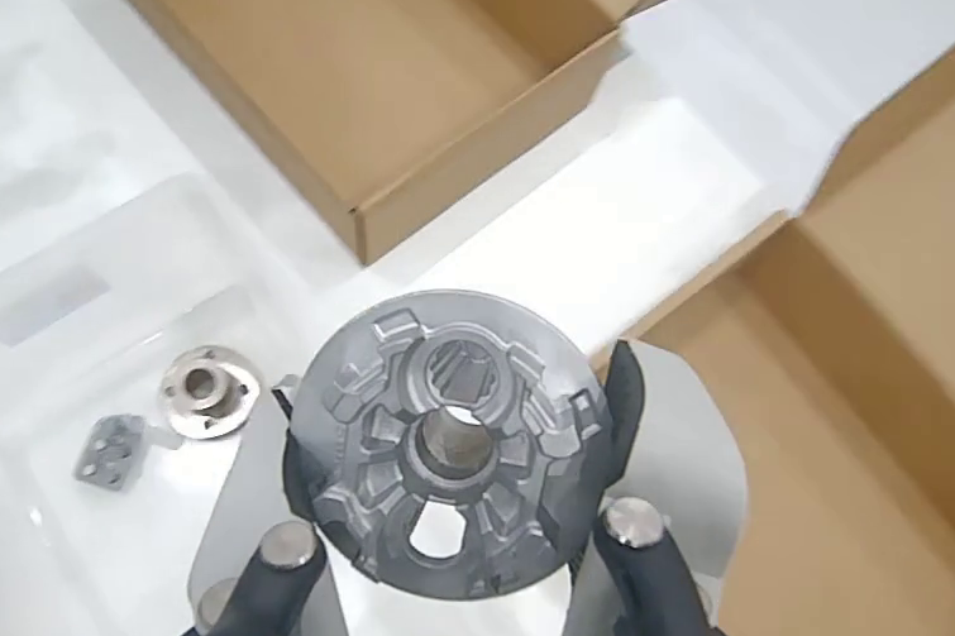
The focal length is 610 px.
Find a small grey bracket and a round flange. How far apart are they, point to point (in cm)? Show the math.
Small grey bracket: pixel (110, 449), depth ≈ 33.8 cm
Round flange: pixel (211, 390), depth ≈ 35.0 cm
Gap across the image ≈ 6.1 cm
Depth gap = 35.0 - 33.8 = 1.2 cm
Straight-line distance = √(gap across the image² + depth gap²) = √(6.1² + 1.2²) = 6.2 cm
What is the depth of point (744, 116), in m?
0.91
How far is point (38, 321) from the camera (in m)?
0.35
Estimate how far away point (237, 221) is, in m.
0.38
